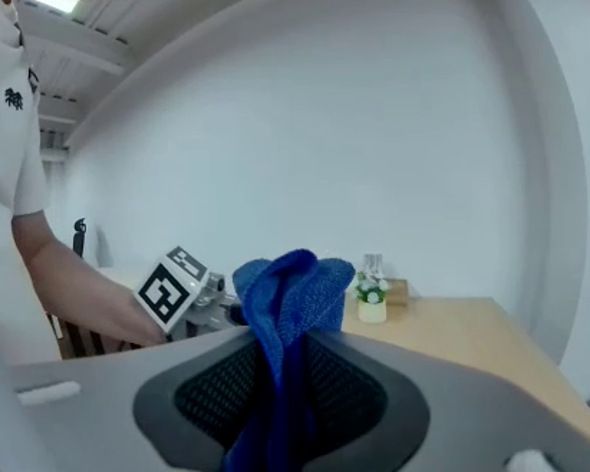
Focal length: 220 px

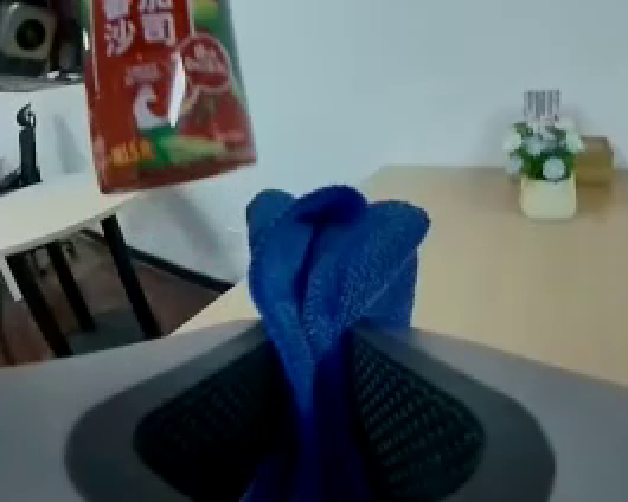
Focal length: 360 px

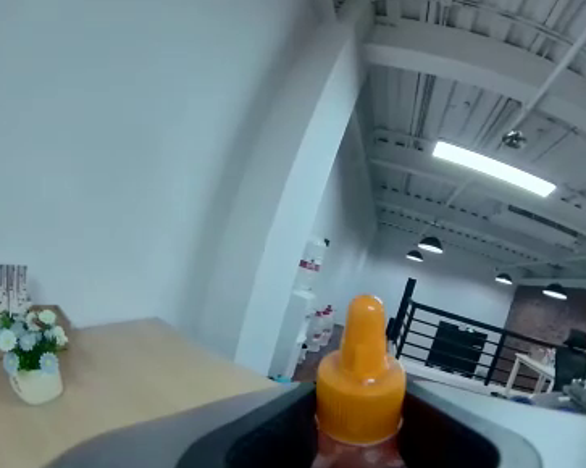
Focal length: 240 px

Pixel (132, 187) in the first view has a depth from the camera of 164cm.
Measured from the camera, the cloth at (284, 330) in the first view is 10cm away.
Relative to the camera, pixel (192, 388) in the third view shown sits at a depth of 58cm.
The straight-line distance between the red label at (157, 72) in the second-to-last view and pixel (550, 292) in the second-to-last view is 52cm.
